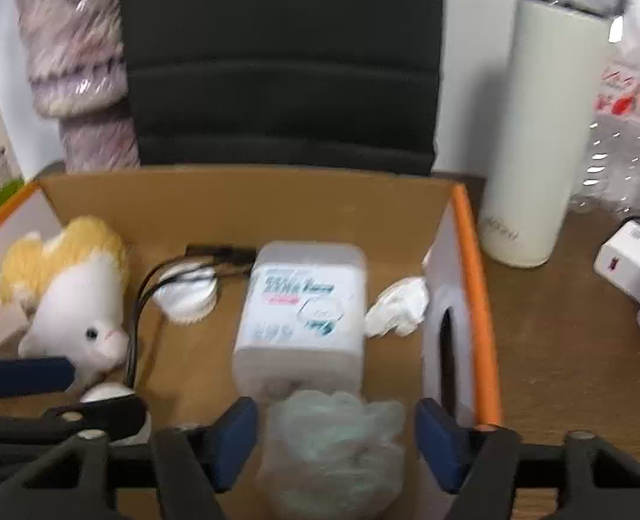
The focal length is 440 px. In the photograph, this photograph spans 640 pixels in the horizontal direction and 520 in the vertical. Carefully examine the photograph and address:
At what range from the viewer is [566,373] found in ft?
0.745

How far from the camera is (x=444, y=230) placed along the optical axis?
0.260 metres

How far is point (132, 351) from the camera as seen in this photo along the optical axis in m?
0.224

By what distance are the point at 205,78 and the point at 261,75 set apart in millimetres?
47

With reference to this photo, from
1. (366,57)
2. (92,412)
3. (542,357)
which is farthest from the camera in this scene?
(366,57)

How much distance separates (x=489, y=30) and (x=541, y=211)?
7.05 inches

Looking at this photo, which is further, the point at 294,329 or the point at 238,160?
the point at 238,160

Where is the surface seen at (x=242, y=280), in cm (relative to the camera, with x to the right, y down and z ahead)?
(-5.2, 1.3, 29.2)

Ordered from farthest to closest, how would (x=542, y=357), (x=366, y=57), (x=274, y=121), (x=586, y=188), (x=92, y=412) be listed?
(x=586, y=188) > (x=274, y=121) > (x=366, y=57) > (x=542, y=357) > (x=92, y=412)

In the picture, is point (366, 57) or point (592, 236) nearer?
point (366, 57)

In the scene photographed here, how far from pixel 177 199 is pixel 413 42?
0.189 metres

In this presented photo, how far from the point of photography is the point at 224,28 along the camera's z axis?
0.933 feet

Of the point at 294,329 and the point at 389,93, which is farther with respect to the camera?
the point at 389,93

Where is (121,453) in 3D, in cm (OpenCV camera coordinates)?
(-4.2, 3.9, 7.9)

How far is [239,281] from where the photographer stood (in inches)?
11.48

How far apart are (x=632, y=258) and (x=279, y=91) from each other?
289mm

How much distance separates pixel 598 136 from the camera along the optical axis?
0.316 m

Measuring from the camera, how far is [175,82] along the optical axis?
0.319 metres

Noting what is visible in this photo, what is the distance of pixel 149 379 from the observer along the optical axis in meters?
0.233

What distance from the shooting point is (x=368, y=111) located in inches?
11.66

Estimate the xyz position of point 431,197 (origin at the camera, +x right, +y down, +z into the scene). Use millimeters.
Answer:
(68, -39, 263)

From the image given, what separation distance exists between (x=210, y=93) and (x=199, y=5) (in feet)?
0.237

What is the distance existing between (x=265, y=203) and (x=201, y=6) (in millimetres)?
159
